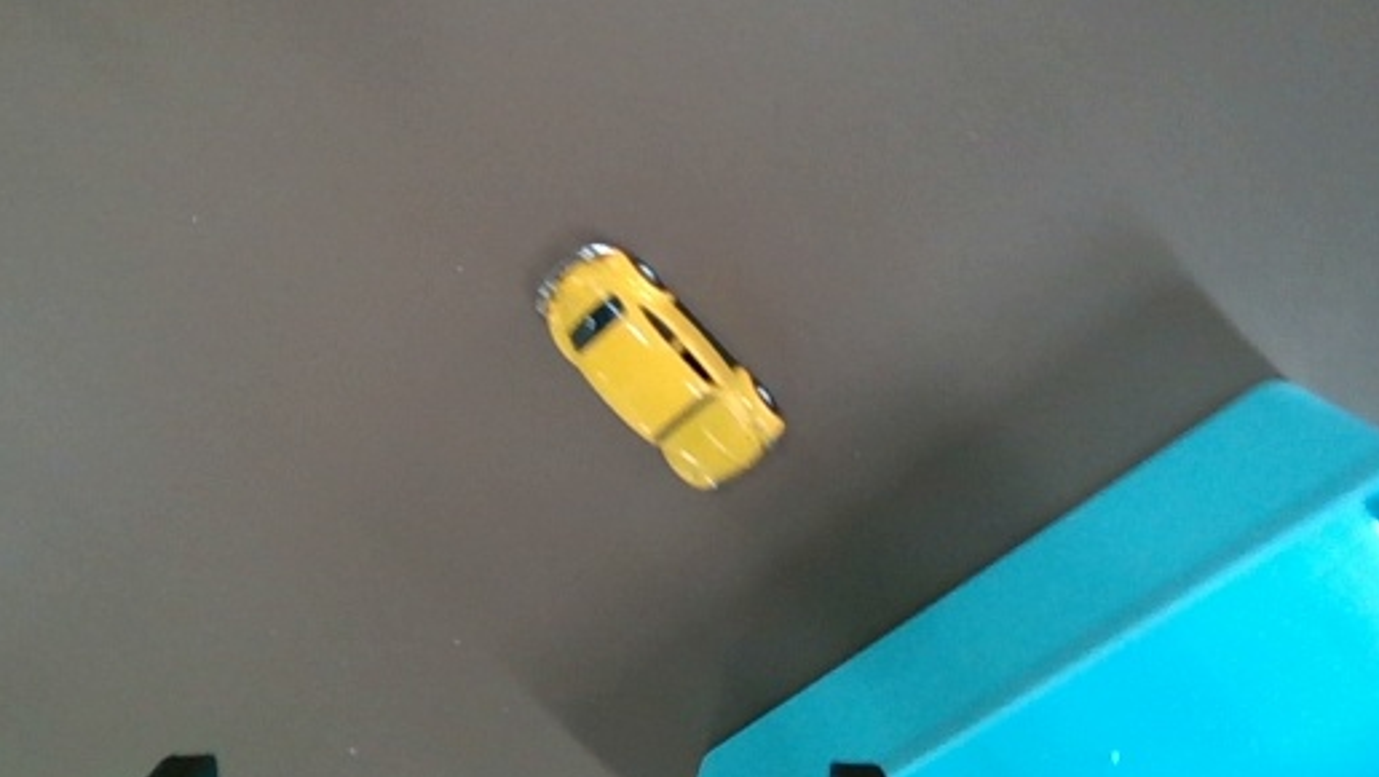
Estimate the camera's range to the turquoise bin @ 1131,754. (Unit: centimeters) 45.7 cm
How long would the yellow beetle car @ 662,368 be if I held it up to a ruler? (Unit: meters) 0.111 m
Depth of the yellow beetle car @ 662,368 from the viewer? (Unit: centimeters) 40.5 cm
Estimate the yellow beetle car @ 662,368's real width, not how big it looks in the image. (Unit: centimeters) 4.9 cm
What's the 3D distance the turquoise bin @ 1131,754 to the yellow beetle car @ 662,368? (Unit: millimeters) 276 mm
